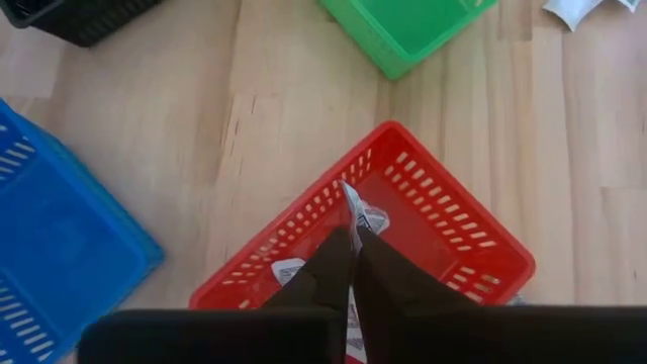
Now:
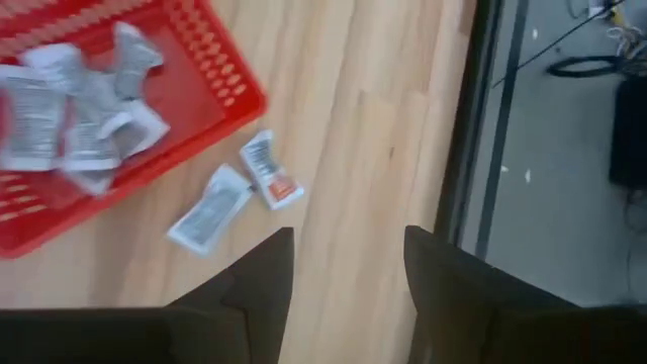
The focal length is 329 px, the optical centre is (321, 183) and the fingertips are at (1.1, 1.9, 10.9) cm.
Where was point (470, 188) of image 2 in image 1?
out of view
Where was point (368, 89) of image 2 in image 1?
[611, 185]
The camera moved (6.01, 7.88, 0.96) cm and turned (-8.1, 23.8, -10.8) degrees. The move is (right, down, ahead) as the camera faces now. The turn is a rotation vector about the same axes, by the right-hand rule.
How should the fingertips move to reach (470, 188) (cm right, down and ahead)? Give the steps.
Same point in image 1: out of view, so can't triangulate
Depth ≈ 31.0 cm
Right of the camera = (x − centre x) × depth ÷ focal length = (470 − 321) × 31.0 ÷ 329 = 14.0 cm
Down from the camera = (y − centre y) × depth ÷ focal length = (188 − 183) × 31.0 ÷ 329 = 0.5 cm
Offset = (right, down, depth) − fingertips = (14.0, 0.5, 31.0) − (1.1, 1.9, 10.9) = (12.9, -1.4, 20.1) cm
Between the fingers? no
